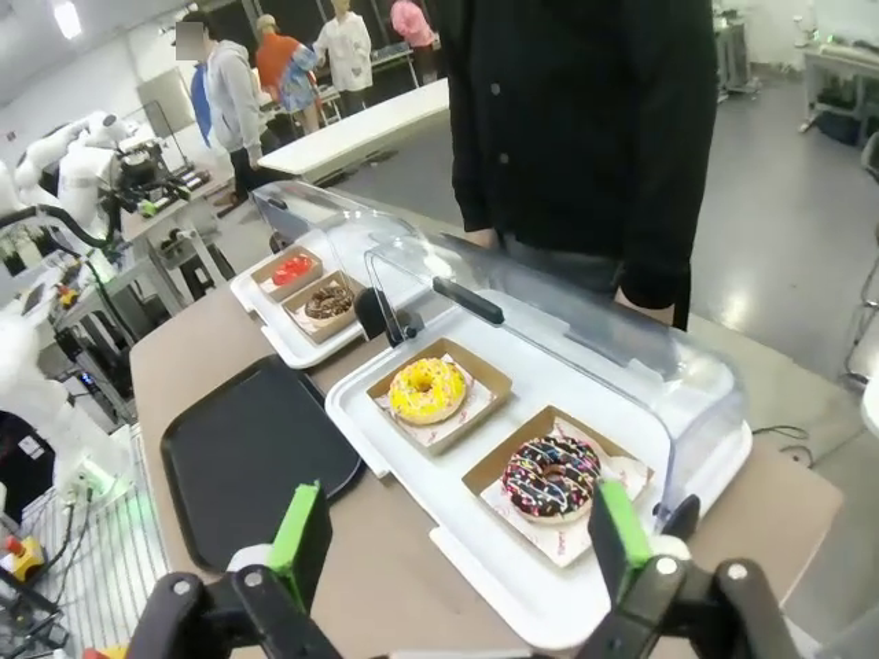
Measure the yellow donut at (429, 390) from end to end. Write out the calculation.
Physical size ≈ 9.2 cm
Endpoints: (390, 391), (466, 391)
Size in pixels = 466 − 390 = 76 px
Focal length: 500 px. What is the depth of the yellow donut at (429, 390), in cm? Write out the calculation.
Distance from the camera = focal length × physical size / size in pixels = 500 × 9.2 / 76 = 60.5 cm
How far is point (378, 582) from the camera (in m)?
0.45
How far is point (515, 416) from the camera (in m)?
0.54
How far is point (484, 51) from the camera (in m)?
0.53
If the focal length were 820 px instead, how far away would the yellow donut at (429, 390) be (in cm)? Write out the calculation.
Distance from the camera = focal length × physical size / size in pixels = 820 × 9.2 / 76 = 99.3 cm
